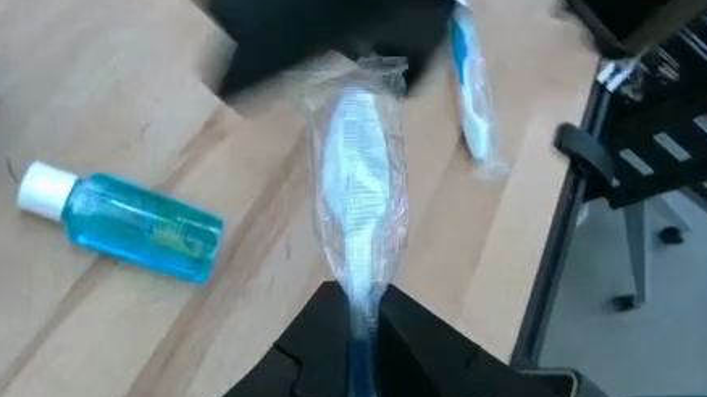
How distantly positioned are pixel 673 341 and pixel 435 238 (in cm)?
175.6

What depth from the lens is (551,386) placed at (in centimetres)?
28.8

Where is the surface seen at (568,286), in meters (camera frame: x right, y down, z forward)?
(0.630, 0.260, 1.589)

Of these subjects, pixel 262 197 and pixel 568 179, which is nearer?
pixel 262 197

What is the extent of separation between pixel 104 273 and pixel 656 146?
0.61 m

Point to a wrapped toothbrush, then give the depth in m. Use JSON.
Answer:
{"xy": [357, 221], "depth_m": 0.107}

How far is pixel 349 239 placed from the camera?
10.5cm

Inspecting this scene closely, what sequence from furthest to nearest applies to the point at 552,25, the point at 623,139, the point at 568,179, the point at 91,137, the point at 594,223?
the point at 594,223 → the point at 623,139 → the point at 552,25 → the point at 568,179 → the point at 91,137

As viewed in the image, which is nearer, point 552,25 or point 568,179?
point 568,179

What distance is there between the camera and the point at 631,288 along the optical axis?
5.636 feet

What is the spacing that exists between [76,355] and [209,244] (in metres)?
0.07

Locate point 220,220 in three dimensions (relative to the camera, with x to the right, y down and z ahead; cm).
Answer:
(-6.6, 1.1, 25.1)

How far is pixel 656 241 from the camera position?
6.108ft

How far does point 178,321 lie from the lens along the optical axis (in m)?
0.24

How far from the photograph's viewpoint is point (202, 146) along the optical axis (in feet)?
0.92

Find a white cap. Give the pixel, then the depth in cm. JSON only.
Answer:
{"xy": [47, 191], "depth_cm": 21.4}

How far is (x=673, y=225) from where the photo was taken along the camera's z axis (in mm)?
1925

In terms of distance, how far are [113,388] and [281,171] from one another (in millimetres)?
141

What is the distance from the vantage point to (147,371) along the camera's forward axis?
0.746ft
